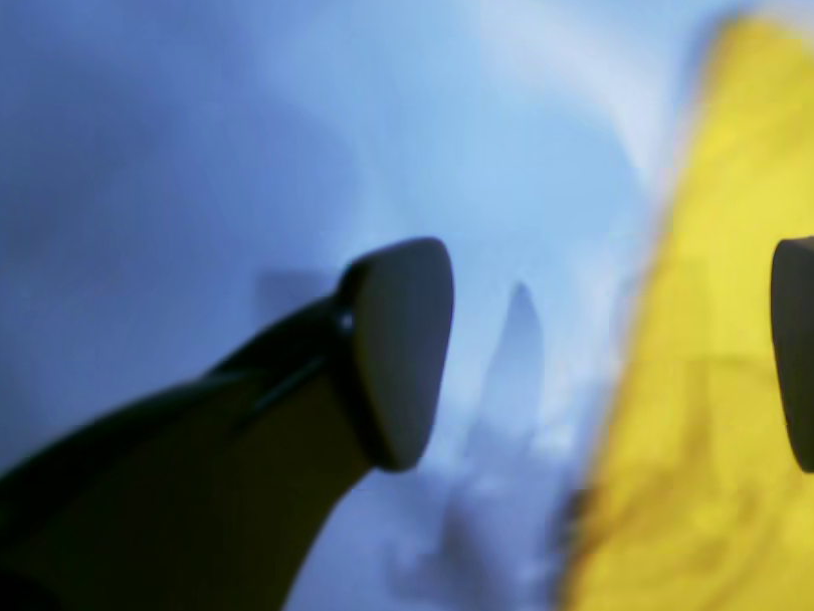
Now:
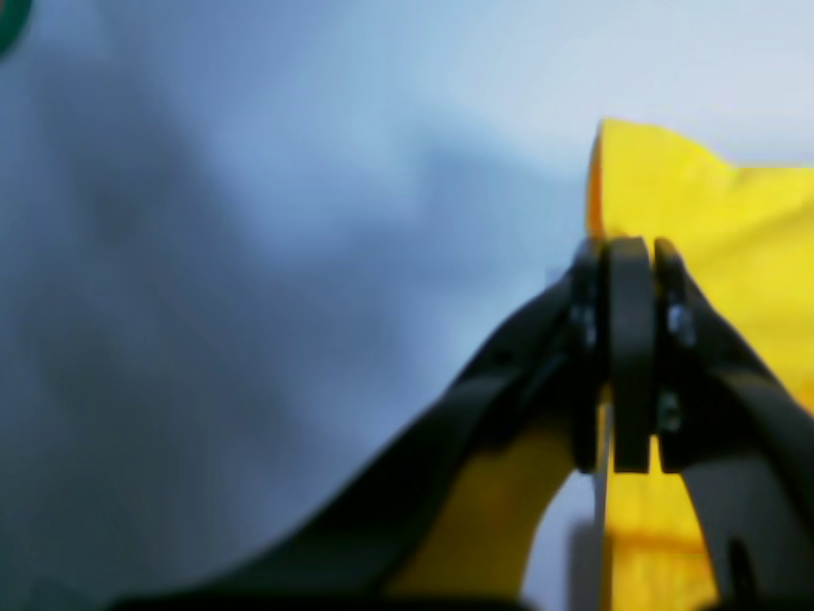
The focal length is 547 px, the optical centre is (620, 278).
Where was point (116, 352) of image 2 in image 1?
out of view
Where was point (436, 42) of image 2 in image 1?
[343, 198]
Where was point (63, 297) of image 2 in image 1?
out of view
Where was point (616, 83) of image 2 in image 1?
[603, 329]
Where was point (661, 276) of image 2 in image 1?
on the gripper
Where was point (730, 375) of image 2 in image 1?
on the gripper
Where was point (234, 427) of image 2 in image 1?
out of view
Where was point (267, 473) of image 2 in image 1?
out of view
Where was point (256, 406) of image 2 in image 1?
out of view
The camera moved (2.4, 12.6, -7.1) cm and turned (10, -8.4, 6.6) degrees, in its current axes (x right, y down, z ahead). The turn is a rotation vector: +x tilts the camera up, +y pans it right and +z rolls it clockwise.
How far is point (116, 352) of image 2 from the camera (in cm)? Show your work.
Same point in image 1: out of view, so can't triangulate
Estimated depth ≈ 25.7 cm
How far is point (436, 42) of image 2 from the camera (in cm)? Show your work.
Same point in image 1: (343, 198)
Lens distortion: small
Corrected for the turn = (343, 198) rotated by (-10, 8.4, -6.6) degrees = (437, 322)
Parallax in y = 322 - 42 = 280 px
Pixels from centre = 322 - 278 = 44 px
Depth = (focal length * move down - pixels from centre * move ahead) / parallax = (547 * 12.6 - 44 * (-7.1)) / 280 = (6892.2 - (-312.4)) / 280 = 7204.6 / 280 = 25.7 cm
